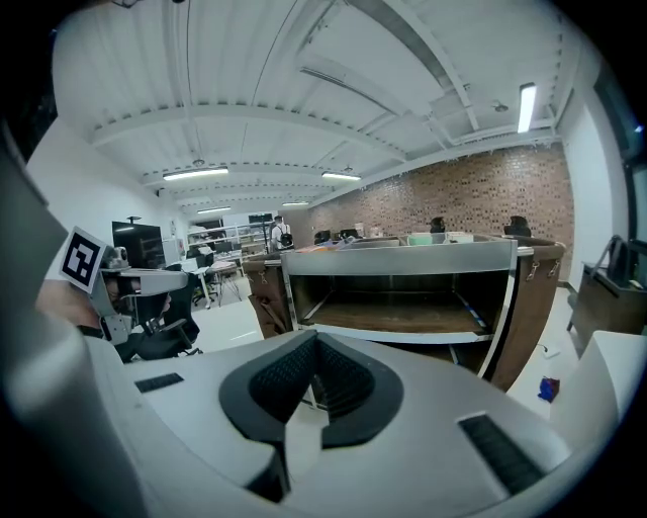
Query: How far into the scene is the spot at (x=207, y=308), counting from the camera? In feet, please.
Result: 8.4 feet
Query: Which of the two, the spot at (x=290, y=309) or the spot at (x=351, y=150), is further from the camera?
Result: The spot at (x=351, y=150)
Query: Now find how far the spot at (x=383, y=332) is from the spot at (x=389, y=188). In feet, please.
Result: 13.9 feet
Query: How much depth separates the spot at (x=383, y=332) from the spot at (x=389, y=188)? In feet, please.
Result: 10.7 feet
Query: Please tell me the depth of the spot at (x=255, y=163) as seen from the camera. In feet, please.
Result: 9.8 feet
Query: I need the actual distance from the spot at (x=207, y=308) to the spot at (x=351, y=150), not the on-screen one. In feet, please.
Result: 14.7 feet
